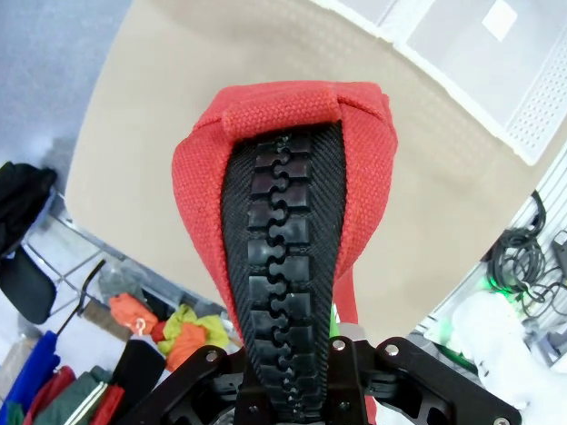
> The spot at pixel [27, 59]: how much farther than the spot at pixel [276, 22] in inches?
33.3 inches
> The spot at pixel [61, 314]: how much farther than the spot at pixel [483, 280] in inches?
46.6 inches
> The spot at pixel [62, 14]: how much farther than the spot at pixel [536, 145] in inches?
30.8 inches
